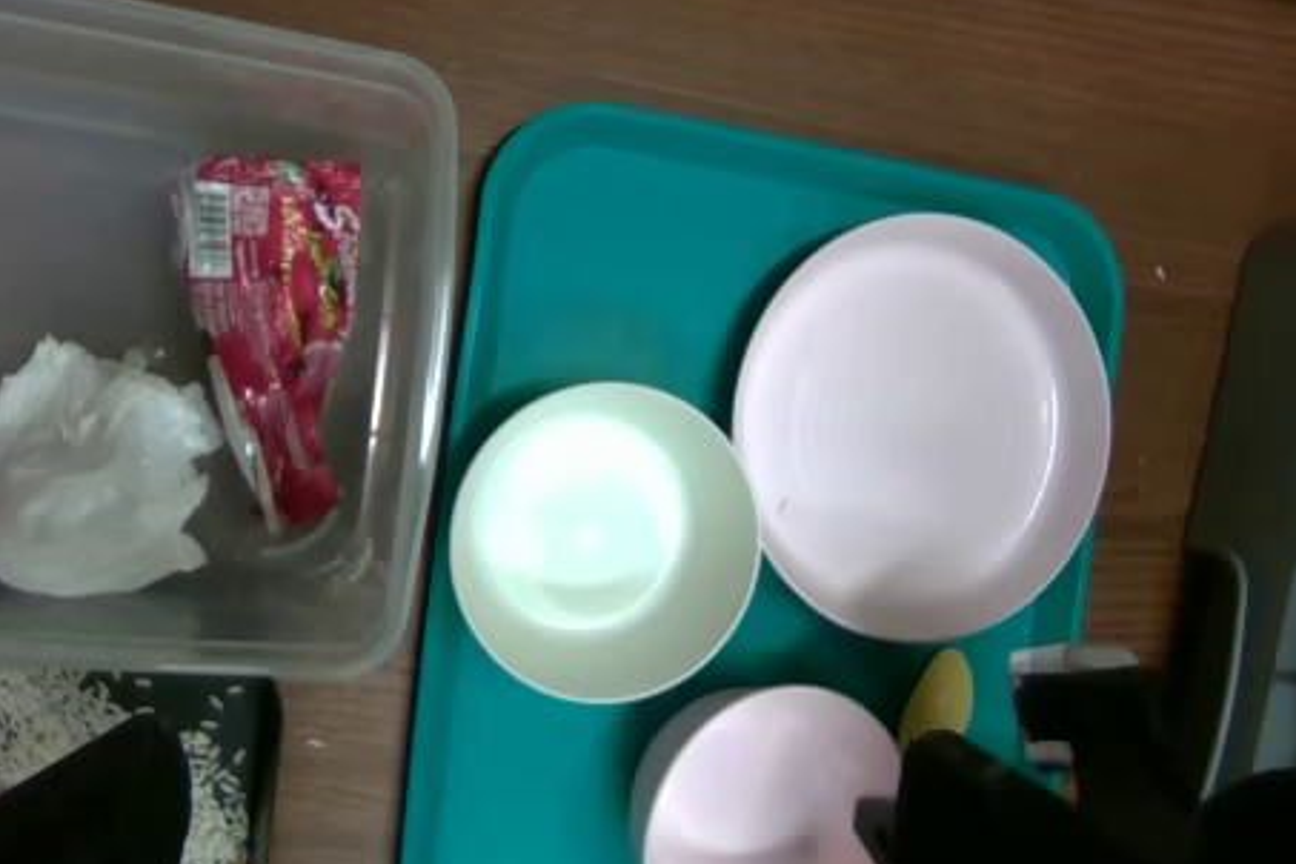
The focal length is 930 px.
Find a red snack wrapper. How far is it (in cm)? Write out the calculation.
Location: (267, 210)
Edges: (268, 158), (268, 527)
Span in pixels = 527 - 158 = 369 px
True span ≈ 13.3 cm
Depth = focal length * true span / span in pixels = 930 * 13.3 / 369 = 33.5 cm
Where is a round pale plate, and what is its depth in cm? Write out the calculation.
Location: (922, 401)
Edges: (867, 224), (984, 628)
Span in pixels = sqrt((984 - 867)^2 + (628 - 224)^2) = 421 px
True span ≈ 18.8 cm
Depth = focal length * true span / span in pixels = 930 * 18.8 / 421 = 41.5 cm
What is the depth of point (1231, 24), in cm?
46.3
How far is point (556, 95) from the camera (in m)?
0.389
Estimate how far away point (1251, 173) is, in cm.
46.7
